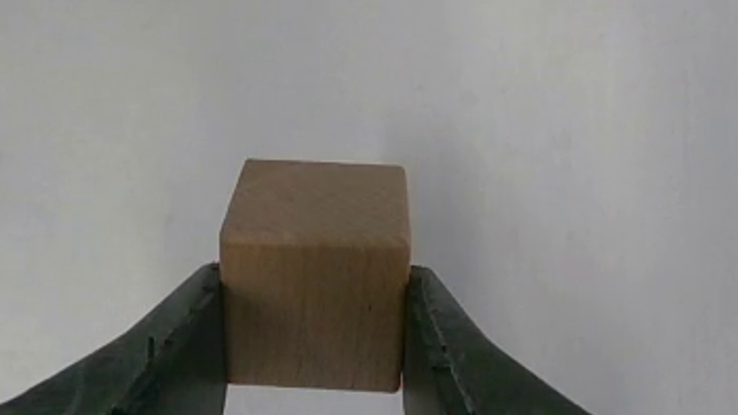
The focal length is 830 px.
Q1. In the real world, how wide is the small cube at 313,232? (Unit: centimeters)
A1. 2.9 cm

Q2. So how far away from us is the small cube at 313,232 in this picture? (Unit: centimeters)
A2. 12.8 cm

